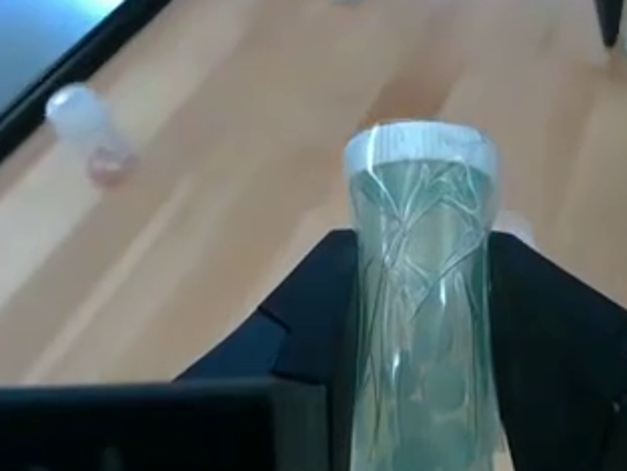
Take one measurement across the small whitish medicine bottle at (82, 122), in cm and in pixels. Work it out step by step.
Physical span: about 7.2 cm
Endpoints: (61, 90), (121, 180)
Span in the image = sqrt((121 - 61)^2 + (180 - 90)^2) = 108 px
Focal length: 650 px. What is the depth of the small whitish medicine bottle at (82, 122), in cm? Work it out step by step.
Depth = focal length * physical span / span in the image = 650 * 7.2 / 108 = 43.3 cm
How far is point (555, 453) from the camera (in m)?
0.070
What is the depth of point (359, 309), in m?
0.078
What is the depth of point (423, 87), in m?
0.464
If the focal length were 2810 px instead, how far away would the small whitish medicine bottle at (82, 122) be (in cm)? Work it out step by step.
Depth = focal length * physical span / span in the image = 2810 * 7.2 / 108 = 187.3 cm
